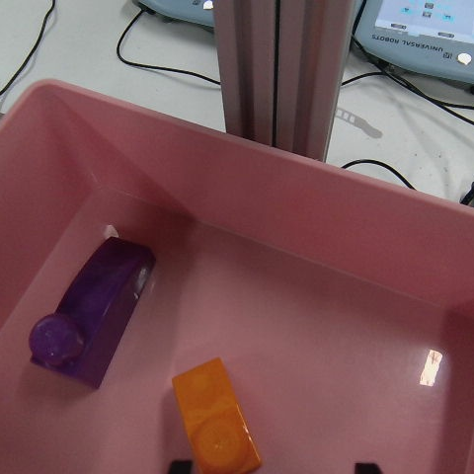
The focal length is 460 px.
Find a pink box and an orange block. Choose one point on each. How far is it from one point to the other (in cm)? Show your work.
Pink box: at (330, 281), depth ≈ 31.1 cm
Orange block: at (216, 429), depth ≈ 21.9 cm
Offset in the image plane ≈ 9.6 cm
Depth offset = 31.1 − 21.9 = 9.2 cm
Distance = √(offset in the image plane² + depth offset²) = √(9.6² + 9.2²) = 13.3 cm
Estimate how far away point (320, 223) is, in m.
0.278
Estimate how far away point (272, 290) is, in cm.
31.1
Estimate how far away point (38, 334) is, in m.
0.247
